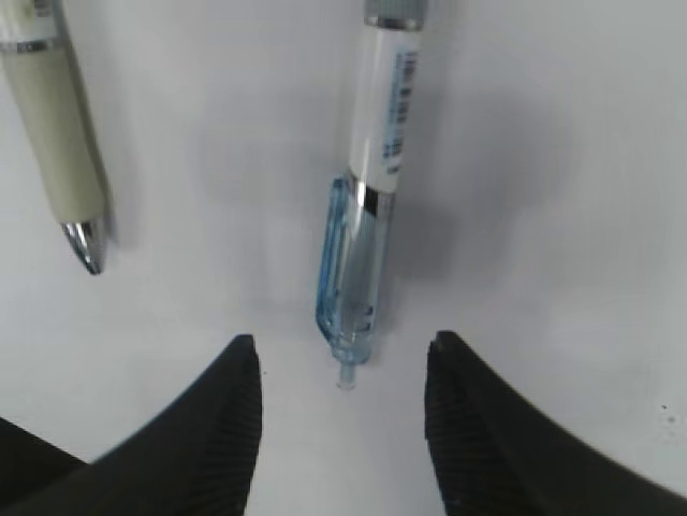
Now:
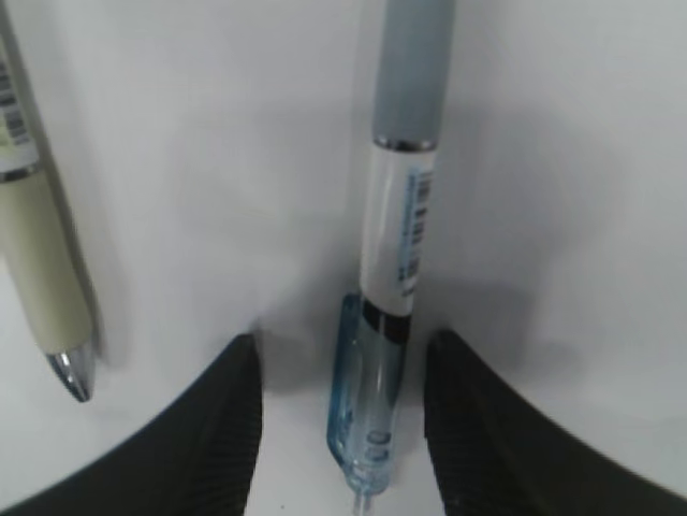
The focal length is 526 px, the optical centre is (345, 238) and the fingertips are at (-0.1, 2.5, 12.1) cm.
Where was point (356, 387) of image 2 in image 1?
[343, 262]
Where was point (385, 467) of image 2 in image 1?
[368, 337]
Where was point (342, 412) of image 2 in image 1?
[330, 291]
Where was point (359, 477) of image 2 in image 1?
[343, 348]
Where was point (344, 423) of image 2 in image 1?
[331, 301]
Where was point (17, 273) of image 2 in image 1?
[35, 142]
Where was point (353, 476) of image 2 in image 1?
[339, 347]
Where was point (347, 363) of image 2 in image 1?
[336, 244]
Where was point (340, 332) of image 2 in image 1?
[329, 214]
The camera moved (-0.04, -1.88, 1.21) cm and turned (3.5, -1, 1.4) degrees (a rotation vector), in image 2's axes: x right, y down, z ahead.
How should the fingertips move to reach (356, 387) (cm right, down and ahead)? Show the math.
In image 1: (343, 262)
Lens distortion: small
With the camera's turn undone = (343, 262) rotated by (-3.5, 1, -1.4) degrees = (353, 294)
Disparity in y = 294 - 387 = -93 px
Pixels from centre = 294 - 238 = 56 px
Depth = (focal length * move down - pixels from centre * move ahead) / disparity = (526 * (-1.88) - 56 * 1.21) / (-93) = (-988.88 - 67.76) / (-93) = -1056.64 / (-93) = 11.4 cm
Right of the camera = (x - centre x) * depth / focal length = (356 - 345) * 11.4 / 526 = 0.2 cm
Down from the camera = (y - centre y) * depth / focal length = (387 - 238) * 11.4 / 526 = 3.2 cm
From the fingertips = (right, down, depth) - fingertips = (0.2, 3.2, 11.4) - (-0.1, 2.5, 12.1) = (0.3, 0.7, -0.7) cm
Between the fingers? yes
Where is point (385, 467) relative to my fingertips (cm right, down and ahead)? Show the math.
In image 1: (368, 337)
Lens distortion: small
With the camera's turn undone = (368, 337) rotated by (-3.5, 1, -1.4) degrees = (380, 370)
Disparity in y = 370 - 467 = -97 px
Pixels from centre = 370 - 238 = 132 px
Depth = (focal length * move down - pixels from centre * move ahead) / disparity = (526 * (-1.88) - 132 * 1.21) / (-97) = (-988.88 - 159.72) / (-97) = -1148.6 / (-97) = 11.8 cm
Right of the camera = (x - centre x) * depth / focal length = (385 - 345) * 11.8 / 526 = 0.9 cm
Down from the camera = (y - centre y) * depth / focal length = (467 - 238) * 11.8 / 526 = 5.1 cm
From the fingertips = (right, down, depth) - fingertips = (0.9, 5.1, 11.8) - (-0.1, 2.5, 12.1) = (1.0, 2.6, -0.3) cm
Between the fingers? no
